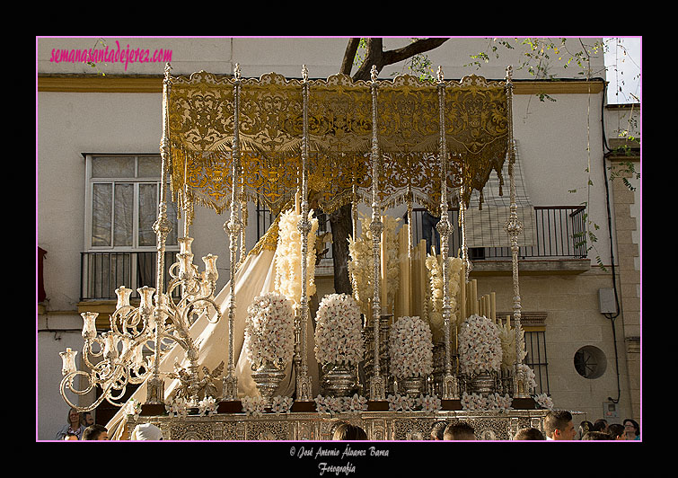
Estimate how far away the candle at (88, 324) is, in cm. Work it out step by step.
Edge pixels: (90, 311), (88, 341)
Actual size ≈ 25.8 cm
Apparent size = √((90 - 88)² + (341 - 311)²) = 30 px
Focal length ≈ 800 px
Depth = focal length · actual size / apparent size = 800 · 25.8 / 30 = 688.0 cm
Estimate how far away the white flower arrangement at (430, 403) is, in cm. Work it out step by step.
Edge pixels: (416, 403), (441, 403)
Actual size ≈ 19.5 cm
Apparent size = 441 - 416 = 25 px
Depth = focal length · actual size / apparent size = 800 · 19.5 / 25 = 624.0 cm
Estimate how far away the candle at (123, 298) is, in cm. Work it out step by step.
Edge pixels: (123, 285), (123, 307)
Actual size ≈ 19.8 cm
Apparent size = 307 - 285 = 22 px
Depth = focal length · actual size / apparent size = 800 · 19.8 / 22 = 720.0 cm
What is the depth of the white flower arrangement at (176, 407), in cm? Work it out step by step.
Edge pixels: (165, 406), (188, 406)
Actual size ≈ 17.5 cm
Apparent size = 188 - 165 = 23 px
Depth = focal length · actual size / apparent size = 800 · 17.5 / 23 = 608.7 cm
